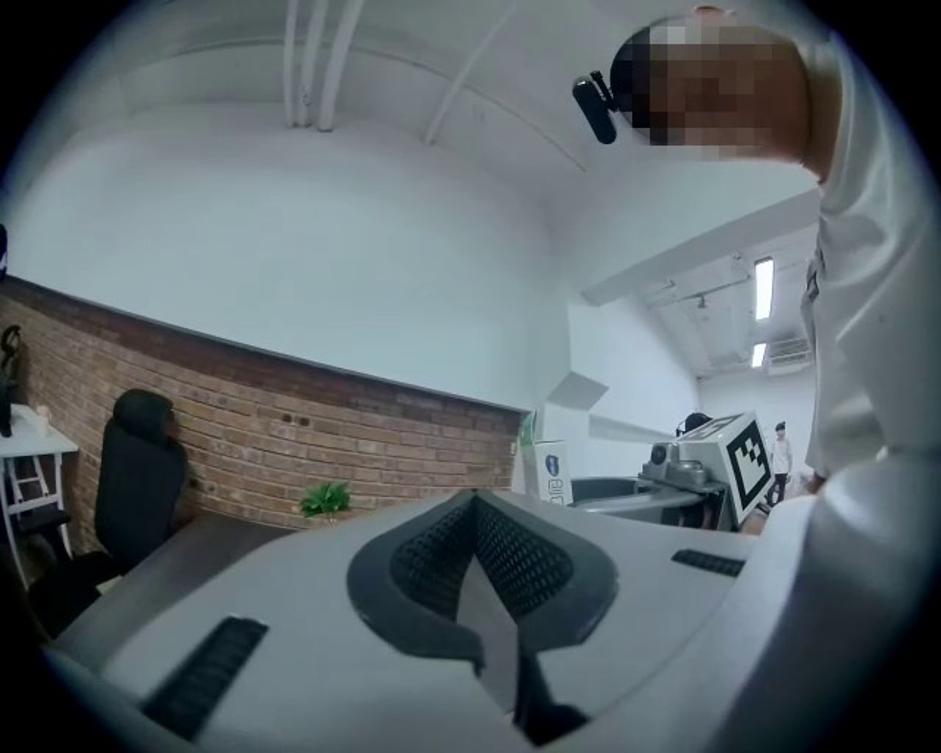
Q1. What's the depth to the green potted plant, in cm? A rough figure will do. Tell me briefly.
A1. The green potted plant sits about 58 centimeters away.

